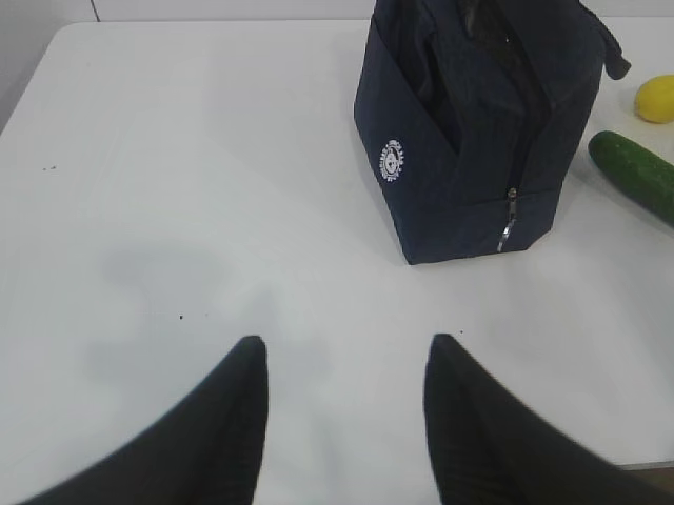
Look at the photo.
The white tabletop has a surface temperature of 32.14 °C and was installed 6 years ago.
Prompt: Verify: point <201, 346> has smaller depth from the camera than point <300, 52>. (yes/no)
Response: yes

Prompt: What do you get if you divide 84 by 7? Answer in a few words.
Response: Twelve

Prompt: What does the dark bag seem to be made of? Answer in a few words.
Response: Woven fabric

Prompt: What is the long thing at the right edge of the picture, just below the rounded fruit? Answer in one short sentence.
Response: It is a dark green vegetable that looks like a cucumber.

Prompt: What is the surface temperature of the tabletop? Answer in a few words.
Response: 32.14 °C

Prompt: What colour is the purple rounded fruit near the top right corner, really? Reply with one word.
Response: Yellow

